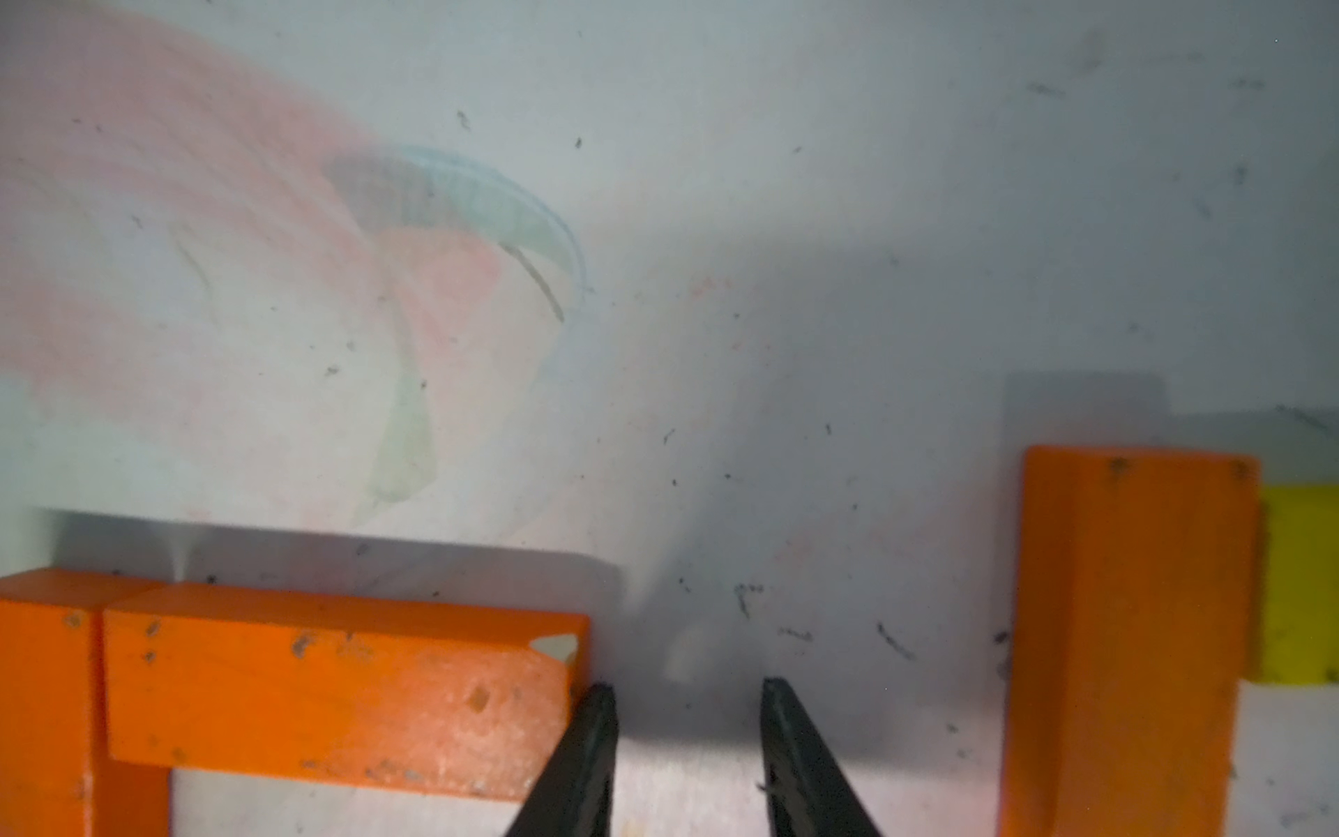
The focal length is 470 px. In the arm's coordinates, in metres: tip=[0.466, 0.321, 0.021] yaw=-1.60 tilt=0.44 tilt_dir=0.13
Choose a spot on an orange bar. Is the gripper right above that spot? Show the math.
Orange bar: at (411, 695)
Where the gripper would land: (679, 695)
Offset right in the image ≈ -0.048 m
Offset up in the image ≈ 0.005 m
Image right, in the arm's axes = (cos(yaw), sin(yaw)) = (cos(-1.60), sin(-1.60)) = (-0.029, -1.000)
Image up, in the arm's axes = (-sin(yaw), cos(yaw)) = (1.000, -0.029)
Move = offset right · image right + offset up · image up = -0.048 · (-0.029, -1.000) + 0.005 · (1.000, -0.029) = (0.006, 0.048) m
New position = tip + move = (0.466, 0.321) + (0.006, 0.048) = (0.472, 0.369) m
Distance to move = √(0.006² + 0.048²) = 0.048 m
Lined up (within 0.02 m)? 0.048 ≥ 0.02, so no
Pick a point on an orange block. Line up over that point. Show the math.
Orange block: at (1132, 623)
Where the gripper would land: (679, 695)
Offset right in the image ≈ 0.076 m
Offset up in the image ≈ 0.022 m
Image right, in the arm's axes = (cos(yaw), sin(yaw)) = (cos(-1.60), sin(-1.60)) = (-0.029, -1.000)
Image up, in the arm's axes = (-sin(yaw), cos(yaw)) = (1.000, -0.029)
Move = offset right · image right + offset up · image up = 0.076 · (-0.029, -1.000) + 0.022 · (1.000, -0.029) = (0.020, -0.077) m
New position = tip + move = (0.466, 0.321) + (0.020, -0.077) = (0.486, 0.244) m
Distance to move = √(0.020² + (-0.077)²) = 0.080 m
Lined up already (within 0.02 m)? 0.080 ≥ 0.02, so no
